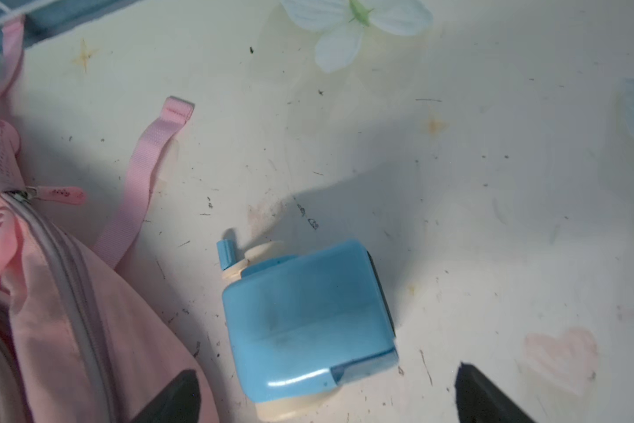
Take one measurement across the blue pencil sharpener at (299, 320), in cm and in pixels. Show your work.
True size ≈ 8.0 cm
Edge pixels: (228, 334), (387, 305)
Size in pixels = √((387 - 228)² + (334 - 305)²) = 162 px
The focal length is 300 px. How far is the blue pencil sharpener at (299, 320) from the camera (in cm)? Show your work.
Depth = focal length · true size / size in pixels = 300 · 8.0 / 162 = 14.8 cm
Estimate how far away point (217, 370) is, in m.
0.20
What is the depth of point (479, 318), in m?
0.18
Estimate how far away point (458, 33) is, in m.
0.21
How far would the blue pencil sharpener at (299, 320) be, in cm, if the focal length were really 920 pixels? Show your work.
Depth = focal length · true size / size in pixels = 920 · 8.0 / 162 = 45.4 cm
